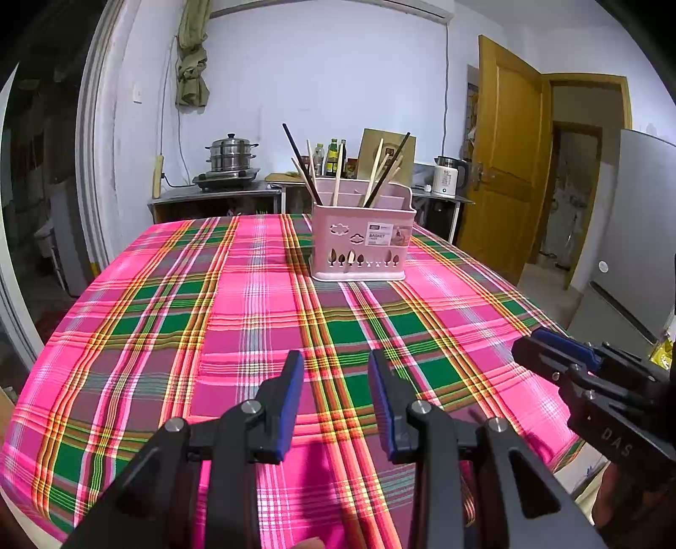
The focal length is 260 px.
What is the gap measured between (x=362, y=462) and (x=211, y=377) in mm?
148

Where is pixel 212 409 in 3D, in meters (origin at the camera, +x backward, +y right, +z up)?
(-0.179, -0.099, -0.097)

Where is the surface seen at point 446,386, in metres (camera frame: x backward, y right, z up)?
(-0.217, 0.106, -0.091)

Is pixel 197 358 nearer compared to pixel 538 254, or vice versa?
pixel 197 358

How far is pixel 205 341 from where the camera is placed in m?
0.246

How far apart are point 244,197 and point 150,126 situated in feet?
2.294

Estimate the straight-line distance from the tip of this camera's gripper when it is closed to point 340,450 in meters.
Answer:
0.086

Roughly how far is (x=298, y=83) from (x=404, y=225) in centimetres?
158.0

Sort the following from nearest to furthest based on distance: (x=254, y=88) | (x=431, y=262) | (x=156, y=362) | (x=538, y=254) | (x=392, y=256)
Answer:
(x=156, y=362)
(x=392, y=256)
(x=431, y=262)
(x=254, y=88)
(x=538, y=254)

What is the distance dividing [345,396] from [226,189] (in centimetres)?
125.7

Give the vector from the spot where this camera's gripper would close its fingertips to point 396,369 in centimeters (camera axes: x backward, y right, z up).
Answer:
(-10.7, 6.1, -4.2)

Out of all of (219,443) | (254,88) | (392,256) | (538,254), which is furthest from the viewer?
(538,254)

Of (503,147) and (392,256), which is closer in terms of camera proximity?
(392,256)

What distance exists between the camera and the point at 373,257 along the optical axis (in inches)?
14.86

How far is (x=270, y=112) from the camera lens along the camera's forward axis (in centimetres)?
135.6

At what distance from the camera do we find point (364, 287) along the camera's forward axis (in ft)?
1.214

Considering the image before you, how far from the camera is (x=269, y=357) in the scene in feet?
0.780

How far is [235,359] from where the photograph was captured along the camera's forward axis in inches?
9.09

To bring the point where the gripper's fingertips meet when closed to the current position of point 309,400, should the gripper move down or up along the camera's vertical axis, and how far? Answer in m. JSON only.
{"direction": "down", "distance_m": 0.056}

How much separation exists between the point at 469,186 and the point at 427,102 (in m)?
0.709

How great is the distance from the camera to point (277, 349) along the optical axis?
250mm

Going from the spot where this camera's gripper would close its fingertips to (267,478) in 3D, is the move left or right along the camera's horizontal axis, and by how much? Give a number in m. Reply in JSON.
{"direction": "left", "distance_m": 0.044}

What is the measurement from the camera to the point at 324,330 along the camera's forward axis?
28.0cm

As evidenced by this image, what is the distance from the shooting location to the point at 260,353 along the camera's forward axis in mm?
242

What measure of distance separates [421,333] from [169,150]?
1624 millimetres

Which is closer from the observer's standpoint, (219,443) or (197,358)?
(219,443)

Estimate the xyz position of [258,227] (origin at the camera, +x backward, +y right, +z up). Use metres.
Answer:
(-0.588, -0.179, 0.148)
